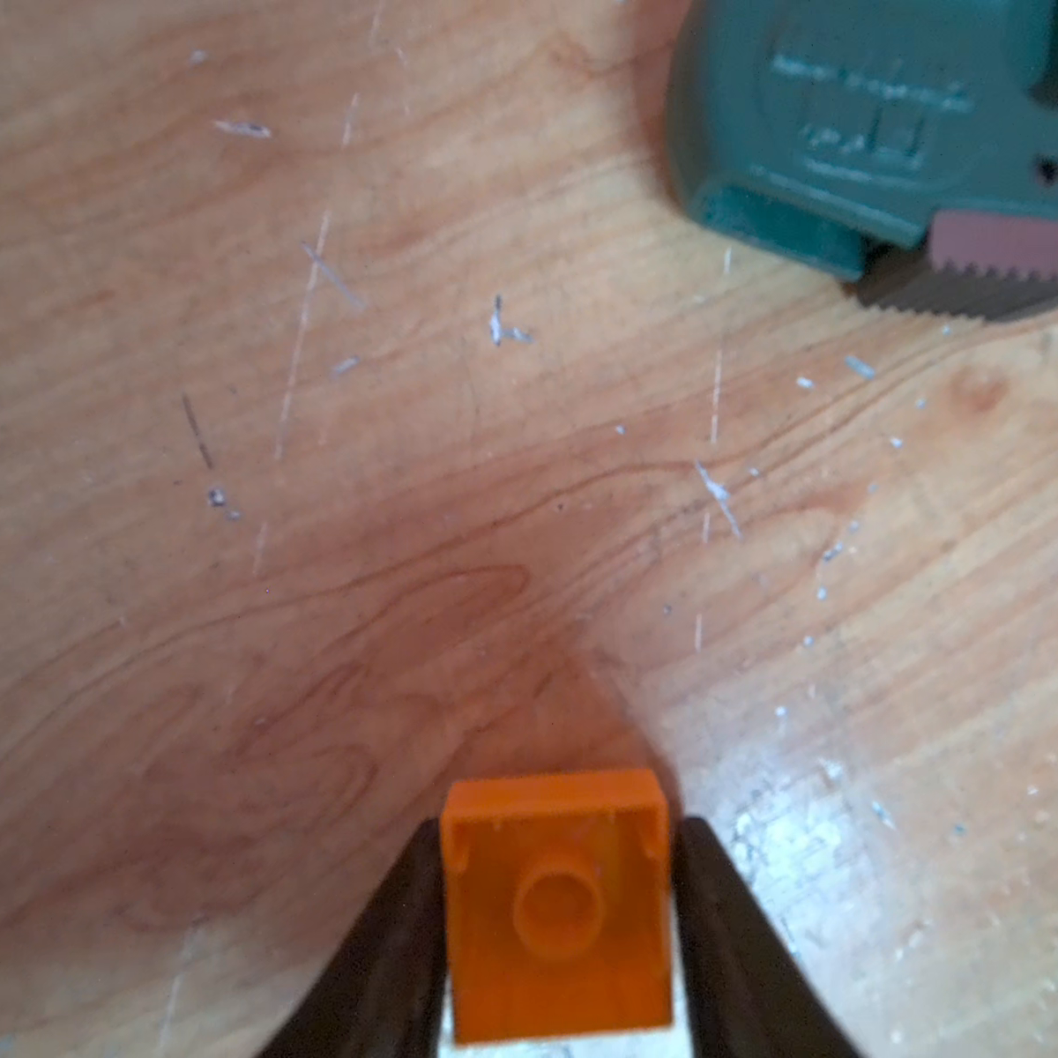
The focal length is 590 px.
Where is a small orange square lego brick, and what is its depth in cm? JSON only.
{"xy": [556, 846], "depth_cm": 8.0}
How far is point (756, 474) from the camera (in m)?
0.096
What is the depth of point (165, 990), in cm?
9.3
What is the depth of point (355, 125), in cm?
9.2
